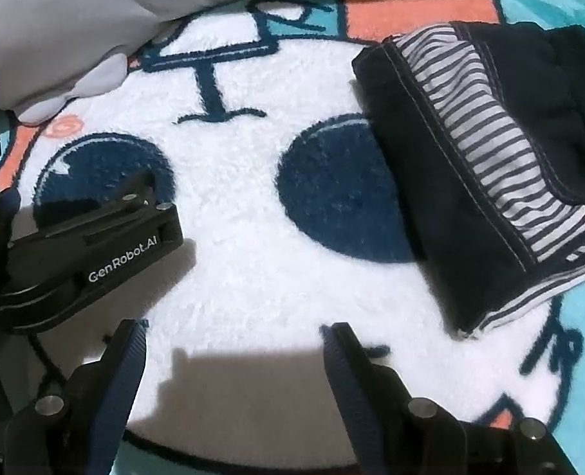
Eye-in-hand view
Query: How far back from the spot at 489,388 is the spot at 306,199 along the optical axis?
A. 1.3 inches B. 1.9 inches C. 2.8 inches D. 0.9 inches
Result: B
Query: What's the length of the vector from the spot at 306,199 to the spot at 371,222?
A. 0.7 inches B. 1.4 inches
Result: B
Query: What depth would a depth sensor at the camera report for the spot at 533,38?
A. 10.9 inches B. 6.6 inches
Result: B
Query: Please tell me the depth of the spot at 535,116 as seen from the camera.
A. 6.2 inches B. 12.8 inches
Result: A
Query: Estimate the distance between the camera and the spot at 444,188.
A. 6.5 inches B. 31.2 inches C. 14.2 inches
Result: A
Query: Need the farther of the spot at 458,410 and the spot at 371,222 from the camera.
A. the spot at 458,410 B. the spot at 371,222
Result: B
